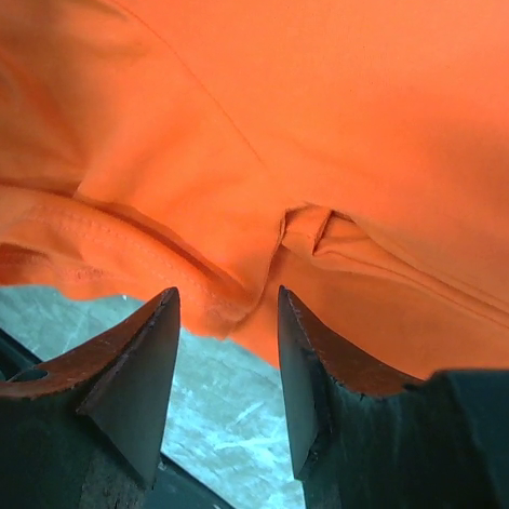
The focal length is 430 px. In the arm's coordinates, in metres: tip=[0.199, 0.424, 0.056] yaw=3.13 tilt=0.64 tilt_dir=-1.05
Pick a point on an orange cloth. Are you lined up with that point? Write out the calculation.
Orange cloth: at (366, 151)
Spot straight below the gripper: (250, 275)
Gap right in the image: about 0.040 m
Gap up in the image: about 0.050 m
Image right, in the arm's axes = (cos(yaw), sin(yaw)) = (cos(3.13), sin(3.13)) = (-1.000, 0.012)
Image up, in the arm's axes = (-sin(yaw), cos(yaw)) = (-0.012, -1.000)
Move = gap right * image right + gap up * image up = 0.040 * (-1.000, 0.012) + 0.050 * (-0.012, -1.000) = (-0.041, -0.050) m
Goal = tip + move = (0.199, 0.424) + (-0.041, -0.050) = (0.158, 0.374) m
Distance to move = sqrt((-0.041)^2 + (-0.050)^2) = 0.065 m
Lined up (within 0.02 m)? 0.065 >= 0.02, so no
